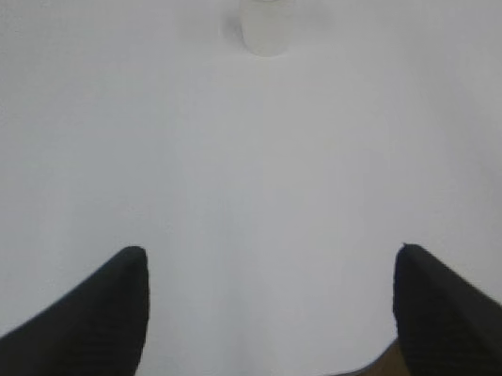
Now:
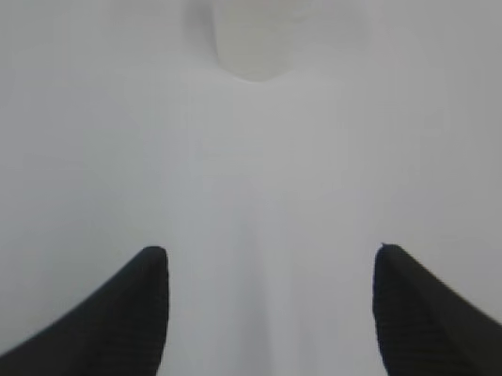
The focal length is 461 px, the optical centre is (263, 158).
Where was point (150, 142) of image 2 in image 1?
[214, 92]
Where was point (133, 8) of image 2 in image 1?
[193, 25]
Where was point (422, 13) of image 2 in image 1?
[367, 8]
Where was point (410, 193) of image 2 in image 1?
[359, 103]
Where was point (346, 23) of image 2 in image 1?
[320, 18]
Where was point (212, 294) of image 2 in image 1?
[257, 155]
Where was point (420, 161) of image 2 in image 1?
[365, 87]
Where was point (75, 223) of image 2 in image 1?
[183, 130]
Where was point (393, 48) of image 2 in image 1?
[349, 30]
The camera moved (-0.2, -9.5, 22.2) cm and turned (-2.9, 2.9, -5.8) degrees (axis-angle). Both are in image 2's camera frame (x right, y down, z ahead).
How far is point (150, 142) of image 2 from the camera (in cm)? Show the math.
In image 1: (214, 92)
Lens distortion: small
Corrected for the turn = (214, 92) rotated by (2.9, -2.9, 5.8) degrees = (198, 62)
Disparity in y = 62 - 142 = -80 px
Pixels from centre = 62 - 158 = -96 px
Depth = (focal length * move down - pixels from centre * move ahead) / disparity = (461 * (-9.5) - (-96) * 22.2) / (-80) = (-4379.5 - (-2131.2)) / (-80) = -2248.3 / (-80) = 28.1 cm
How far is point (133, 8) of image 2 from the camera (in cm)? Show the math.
In image 1: (193, 25)
Lens distortion: small
Corrected for the turn = (193, 25) rotated by (2.9, -2.9, 5.8) degrees = (183, -10)
Disparity in x = 183 - 133 = 50 px
Pixels from centre = 183 - 263 = -80 px
Depth = (focal length * move right - pixels from centre * move ahead) / disparity = (461 * (-0.2) - (-80) * 22.2) / 50 = (-92.2 - (-1776)) / 50 = 1683.8 / 50 = 33.7 cm
